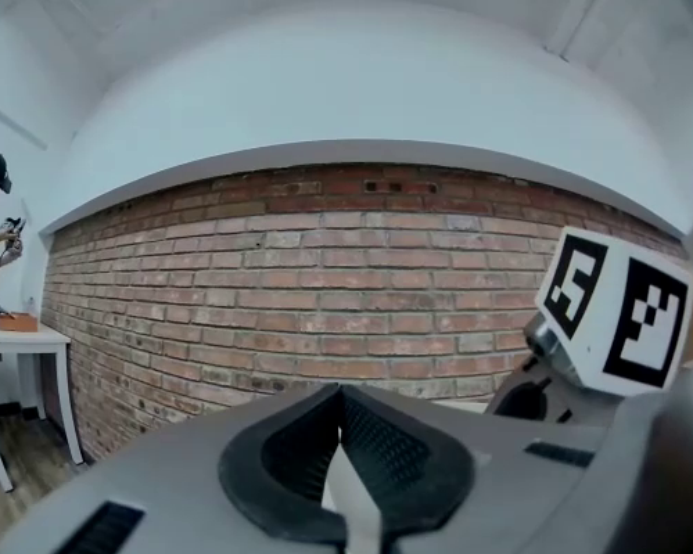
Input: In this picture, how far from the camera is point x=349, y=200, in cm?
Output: 61.2
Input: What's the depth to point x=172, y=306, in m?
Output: 0.570
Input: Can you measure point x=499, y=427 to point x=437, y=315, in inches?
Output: 20.6
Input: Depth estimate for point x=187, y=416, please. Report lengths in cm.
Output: 49.9
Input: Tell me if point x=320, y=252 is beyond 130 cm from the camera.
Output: No.
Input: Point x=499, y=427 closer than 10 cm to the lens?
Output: Yes.
